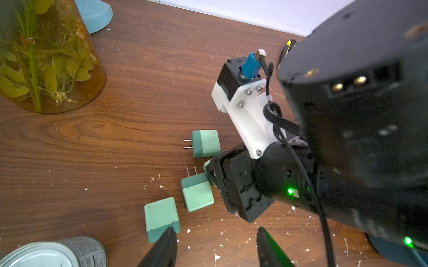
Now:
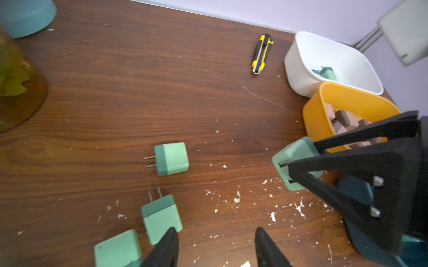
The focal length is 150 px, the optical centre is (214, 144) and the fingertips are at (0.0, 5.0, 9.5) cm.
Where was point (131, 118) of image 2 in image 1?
[171, 107]
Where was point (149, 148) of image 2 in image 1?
[185, 133]
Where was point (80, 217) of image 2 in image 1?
[130, 183]
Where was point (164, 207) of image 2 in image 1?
[200, 182]
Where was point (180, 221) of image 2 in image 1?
[212, 196]
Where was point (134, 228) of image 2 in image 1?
[173, 197]
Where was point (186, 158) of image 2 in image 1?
[218, 144]
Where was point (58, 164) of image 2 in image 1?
[114, 139]
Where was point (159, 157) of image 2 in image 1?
[195, 141]
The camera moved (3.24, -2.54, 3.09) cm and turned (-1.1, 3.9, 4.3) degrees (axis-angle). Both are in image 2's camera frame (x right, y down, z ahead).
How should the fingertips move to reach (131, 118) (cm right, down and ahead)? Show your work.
In image 1: (171, 107)
Lens distortion: small
Corrected for the turn = (171, 107) rotated by (1.1, -3.9, -4.3) degrees = (157, 107)
Shift in x = 157 - 131 = 26 px
Pixels from centre = 157 - 214 = -57 px
Depth = (focal length × move right - pixels from centre × move ahead) / shift = (150 × 3.24 - (-57) × 3.09) / 26 = (486 - (-176.13)) / 26 = 662.13 / 26 = 25.5 cm
Right of the camera ≈ -14.0 cm
Down from the camera ≈ -4.3 cm
From the fingertips = (right, down, depth) - fingertips = (-14.0, -4.3, 25.5) - (0.0, 5.0, 9.5) = (-14.0, -9.3, 16.0) cm
Between the fingers? no
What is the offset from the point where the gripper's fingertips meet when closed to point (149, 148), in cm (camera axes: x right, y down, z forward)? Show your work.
In image 1: (185, 133)
Lens distortion: small
Corrected for the turn = (185, 133) rotated by (1.1, -3.9, -4.3) degrees = (173, 133)
Shift in x = 173 - 149 = 24 px
Pixels from centre = 173 - 214 = -41 px
Depth = (focal length × move right - pixels from centre × move ahead) / shift = (150 × 3.24 - (-41) × 3.09) / 24 = (486 - (-126.69)) / 24 = 612.69 / 24 = 25.5 cm
Right of the camera ≈ -11.1 cm
Down from the camera ≈ 0.5 cm
From the fingertips = (right, down, depth) - fingertips = (-11.1, 0.5, 25.5) - (0.0, 5.0, 9.5) = (-11.1, -4.5, 16.0) cm
Between the fingers? no
